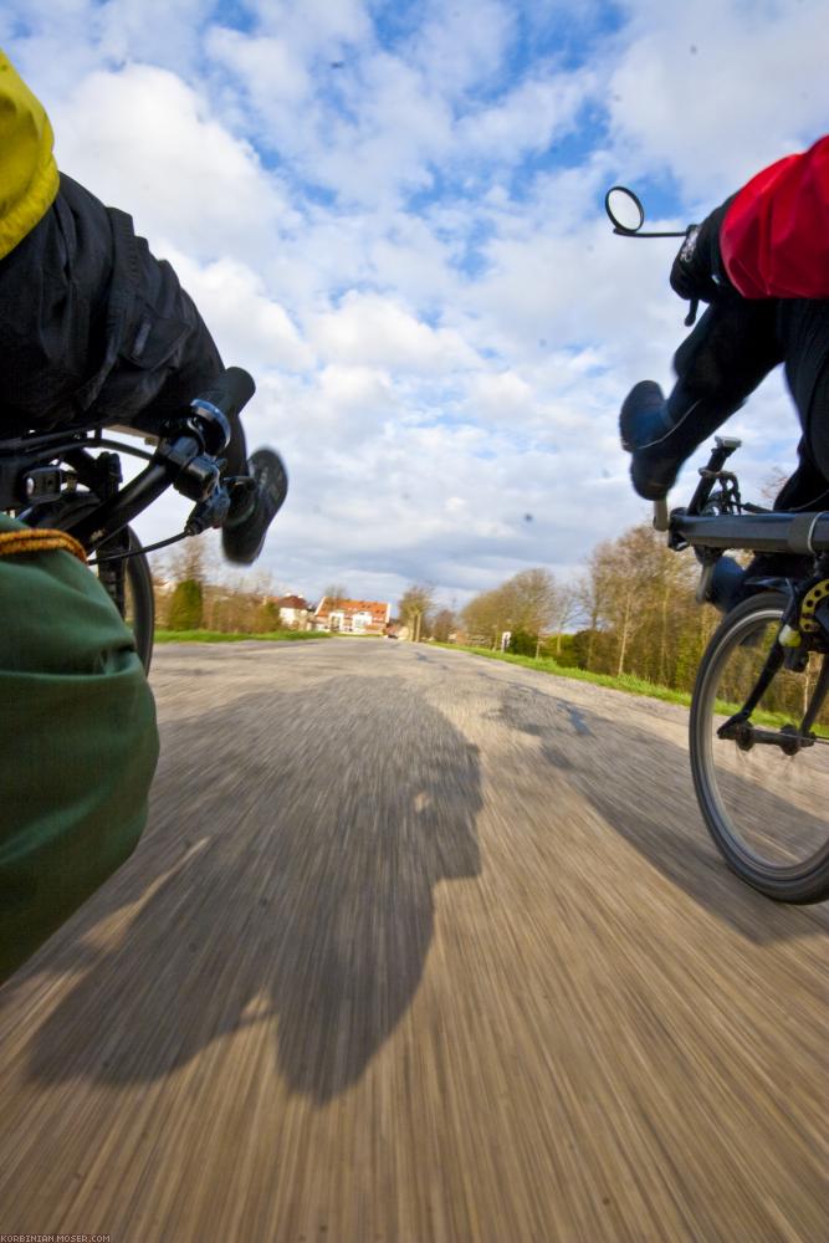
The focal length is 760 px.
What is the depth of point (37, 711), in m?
0.560
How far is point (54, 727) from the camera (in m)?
0.569
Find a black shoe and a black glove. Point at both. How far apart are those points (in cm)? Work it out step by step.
Black shoe: at (649, 440), depth ≈ 159.3 cm
Black glove: at (701, 260), depth ≈ 126.4 cm
Offset in the image plane ≈ 22.2 cm
Depth offset = 159.3 - 126.4 = 32.9 cm
Straight-line distance = √(offset in the image plane² + depth offset²) = √(22.2² + 32.9²) = 39.7 cm
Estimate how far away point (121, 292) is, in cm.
96.0
